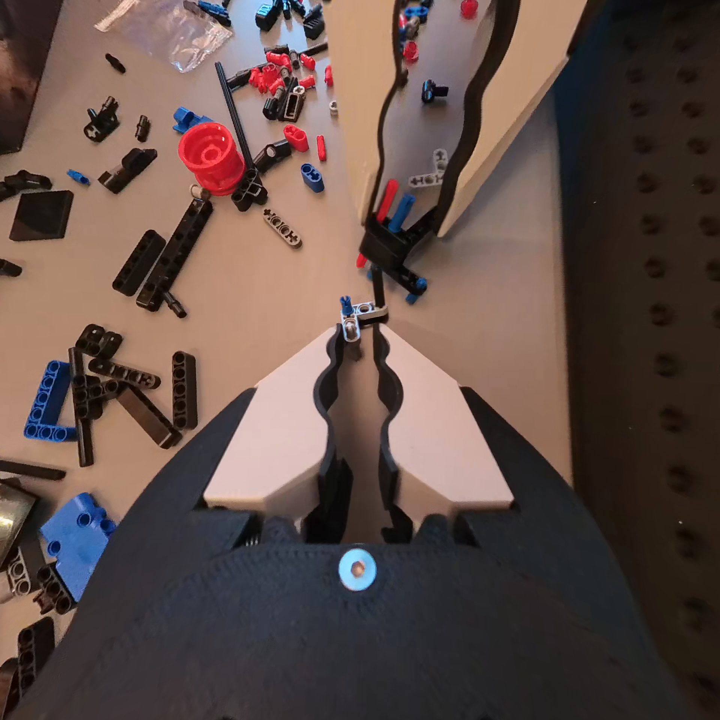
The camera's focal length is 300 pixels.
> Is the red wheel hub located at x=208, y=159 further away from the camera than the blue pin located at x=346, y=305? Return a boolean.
True
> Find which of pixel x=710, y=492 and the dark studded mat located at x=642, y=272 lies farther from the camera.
The dark studded mat located at x=642, y=272
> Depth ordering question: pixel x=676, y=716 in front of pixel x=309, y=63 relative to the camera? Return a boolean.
True
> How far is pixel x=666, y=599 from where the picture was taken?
10.4 cm
